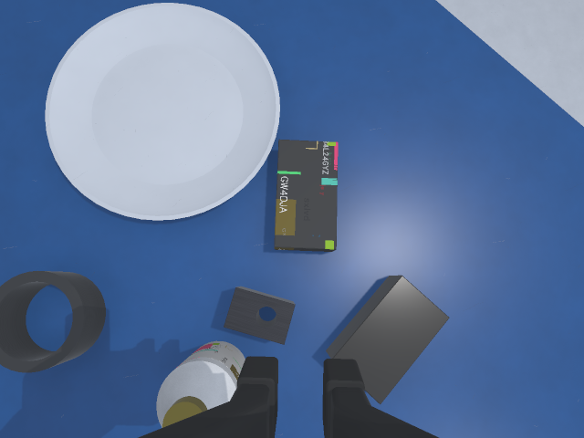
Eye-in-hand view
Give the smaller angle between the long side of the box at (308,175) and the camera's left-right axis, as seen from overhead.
approx. 88 deg
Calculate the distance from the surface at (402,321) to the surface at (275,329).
approx. 13 cm
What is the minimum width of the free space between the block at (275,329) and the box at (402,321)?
approx. 5 cm
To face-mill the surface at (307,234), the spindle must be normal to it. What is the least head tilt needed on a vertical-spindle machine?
approx. 0 deg
